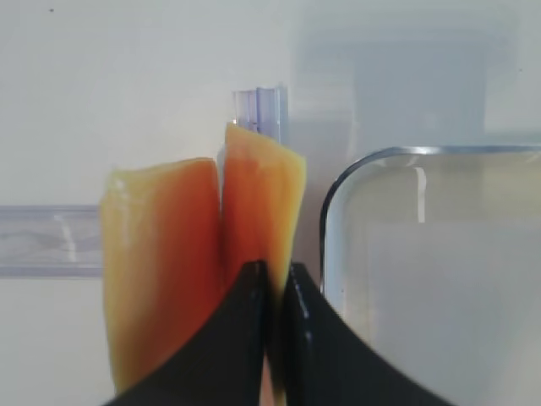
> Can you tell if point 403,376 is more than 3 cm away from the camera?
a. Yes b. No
a
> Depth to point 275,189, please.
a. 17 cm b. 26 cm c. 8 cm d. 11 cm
d
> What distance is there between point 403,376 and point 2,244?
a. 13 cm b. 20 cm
b
